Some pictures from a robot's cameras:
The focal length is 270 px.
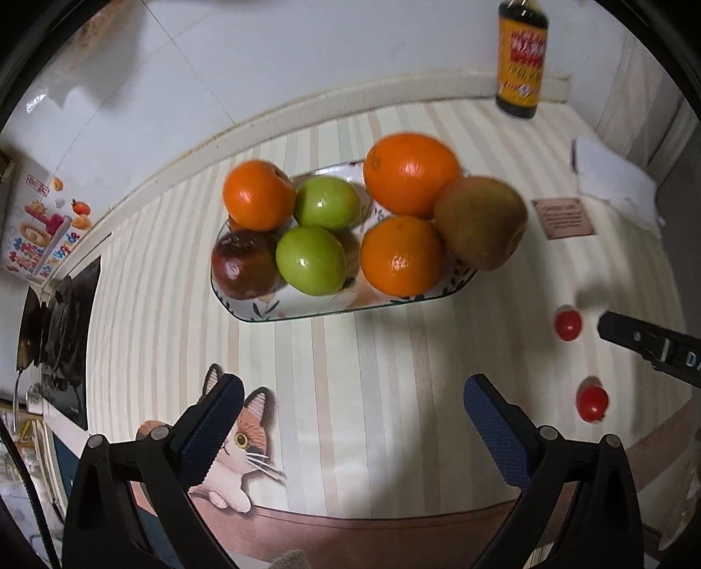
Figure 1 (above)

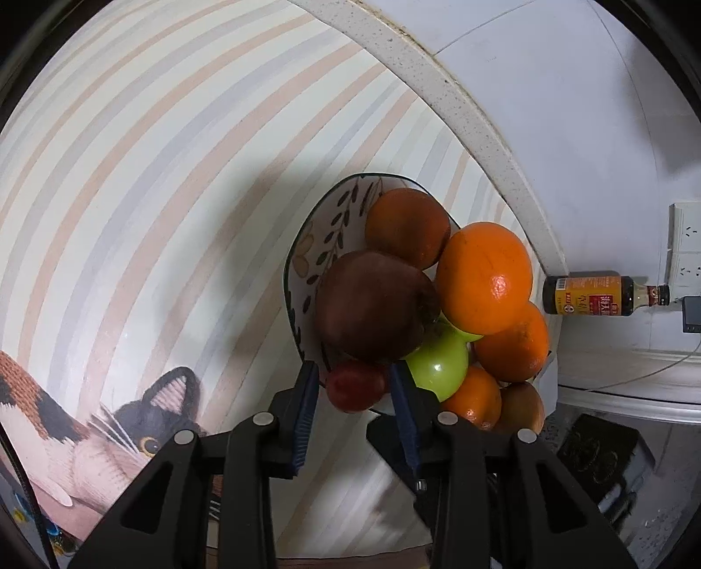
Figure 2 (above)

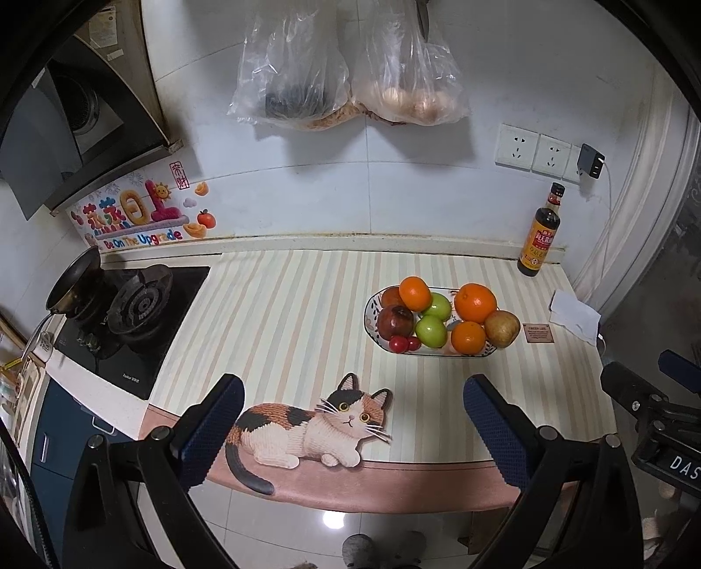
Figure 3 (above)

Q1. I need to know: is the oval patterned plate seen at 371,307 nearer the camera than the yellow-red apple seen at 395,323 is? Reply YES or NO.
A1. NO.

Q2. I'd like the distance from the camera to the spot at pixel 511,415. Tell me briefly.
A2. About 3.0 inches from the camera.

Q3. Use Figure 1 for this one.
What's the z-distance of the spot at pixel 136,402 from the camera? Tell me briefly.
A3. Close to 10.6 inches.

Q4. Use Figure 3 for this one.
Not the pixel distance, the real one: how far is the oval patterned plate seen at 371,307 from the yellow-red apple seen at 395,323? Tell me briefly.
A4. Roughly 3.5 inches.

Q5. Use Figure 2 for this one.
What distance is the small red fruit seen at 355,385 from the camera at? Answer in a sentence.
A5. The small red fruit seen at 355,385 sits about 5.0 inches away.

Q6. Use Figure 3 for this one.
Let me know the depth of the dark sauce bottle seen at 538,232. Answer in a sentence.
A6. It's 19.3 inches away.

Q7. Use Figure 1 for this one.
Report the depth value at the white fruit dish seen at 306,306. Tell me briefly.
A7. Depth: 9.0 inches.

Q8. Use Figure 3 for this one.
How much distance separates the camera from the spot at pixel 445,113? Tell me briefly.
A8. Looks like 12.5 inches.

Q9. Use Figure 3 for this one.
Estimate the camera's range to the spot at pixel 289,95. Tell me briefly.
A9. Looks like 12.0 inches.

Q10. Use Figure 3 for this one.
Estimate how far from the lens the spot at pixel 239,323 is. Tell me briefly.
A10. Looks like 21.5 inches.

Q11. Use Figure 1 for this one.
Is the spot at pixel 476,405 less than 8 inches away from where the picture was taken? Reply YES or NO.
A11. YES.

